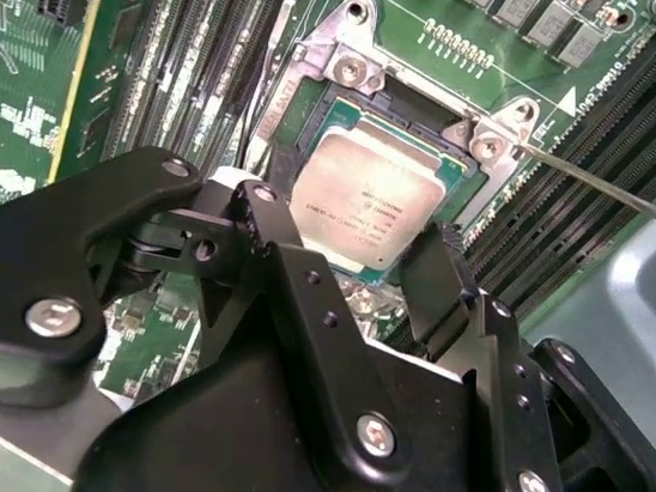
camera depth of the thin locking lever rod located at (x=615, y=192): 102 mm
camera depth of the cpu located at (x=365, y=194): 144 mm
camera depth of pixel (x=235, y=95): 133 mm
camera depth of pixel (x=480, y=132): 135 mm
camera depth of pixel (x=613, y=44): 125 mm
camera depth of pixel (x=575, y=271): 169 mm
